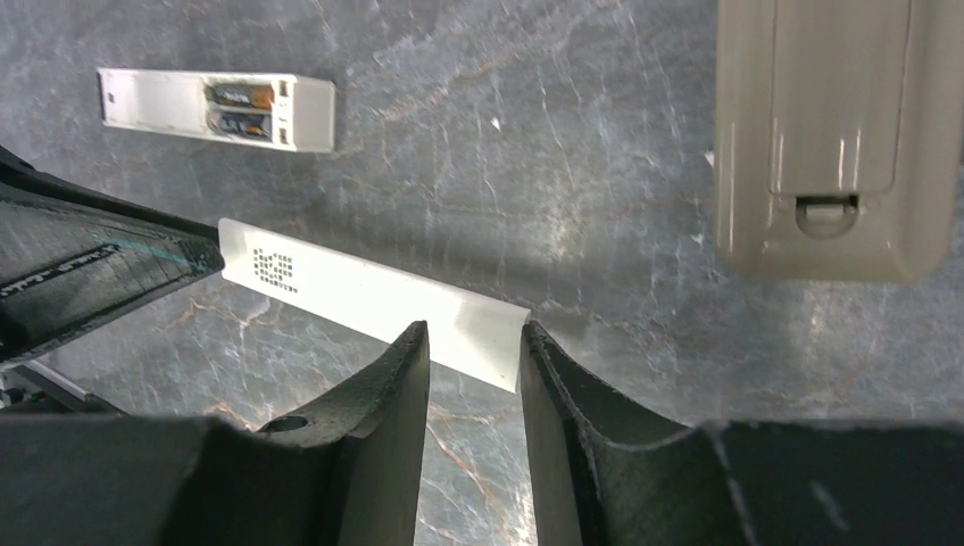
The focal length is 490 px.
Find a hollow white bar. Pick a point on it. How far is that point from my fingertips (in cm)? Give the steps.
Where the fingertips would meet: pixel (474, 330), depth ≈ 15.0 cm
Hollow white bar: pixel (359, 292), depth ≈ 17.9 cm
Ahead = object depth − fingertip depth = 17.9 − 15.0 = 2.9 cm
Right of the fingertips ≈ -4.2 cm
Down from the fingertips ≈ -1.0 cm
Total distance = √(ahead² + right² + down²) = √(2.9² + (-4.2)² + (-1.0)²) = 5.2 cm
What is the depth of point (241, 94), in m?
0.204
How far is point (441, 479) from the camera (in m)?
0.220
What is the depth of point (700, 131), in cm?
14.3
